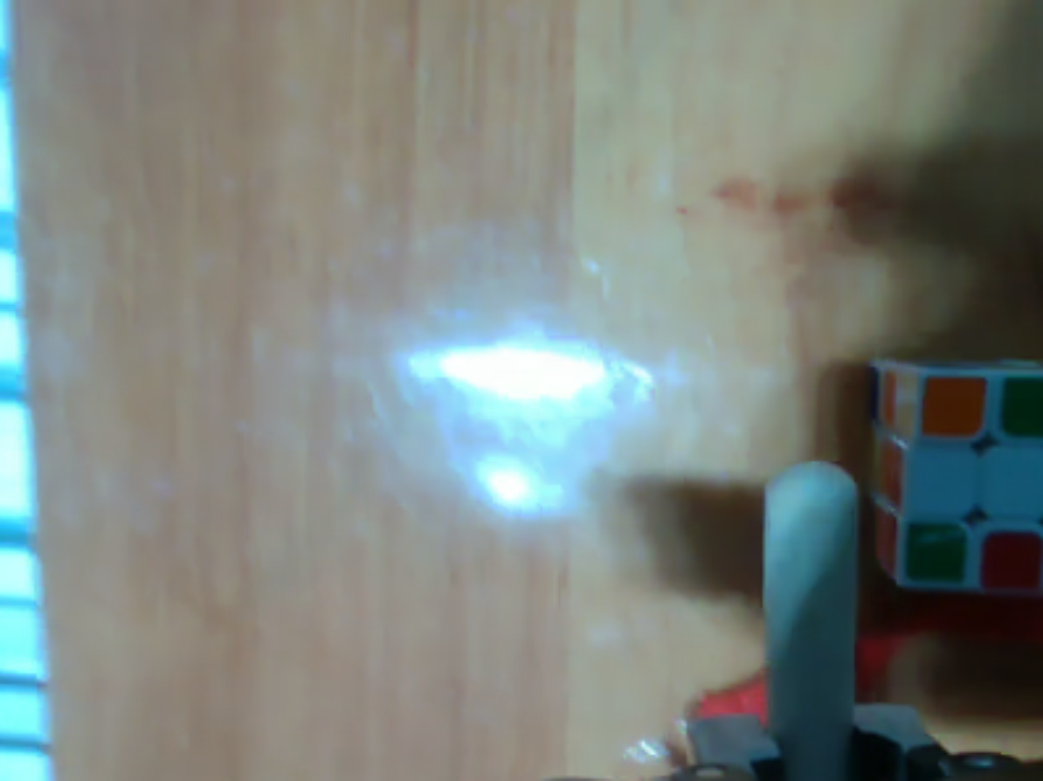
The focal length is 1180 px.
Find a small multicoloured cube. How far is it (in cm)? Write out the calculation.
Pixel: (1005, 436)
Edges: (1004, 592), (1009, 361)
Size in the image = sqrt((1009 - 1004)^2 + (592 - 361)^2) = 231 px
Real size ≈ 5.7 cm
Distance from the camera = focal length * real size / size in the image = 1180 * 5.7 / 231 = 29.1 cm
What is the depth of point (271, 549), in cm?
36.3
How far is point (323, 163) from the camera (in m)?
0.345
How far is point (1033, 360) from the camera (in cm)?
34.2
